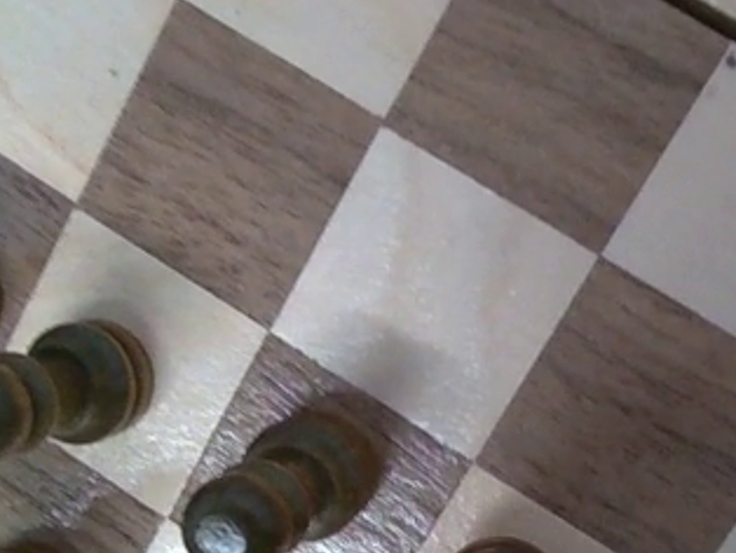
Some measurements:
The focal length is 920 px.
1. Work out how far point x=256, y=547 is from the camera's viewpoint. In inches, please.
3.6 inches.
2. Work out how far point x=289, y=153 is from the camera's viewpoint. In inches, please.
4.6 inches.
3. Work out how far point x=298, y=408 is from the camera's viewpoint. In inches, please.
4.6 inches.
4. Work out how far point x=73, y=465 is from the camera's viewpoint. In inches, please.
5.0 inches.
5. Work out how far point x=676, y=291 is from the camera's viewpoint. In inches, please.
4.1 inches.
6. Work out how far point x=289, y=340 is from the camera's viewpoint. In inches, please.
4.6 inches.
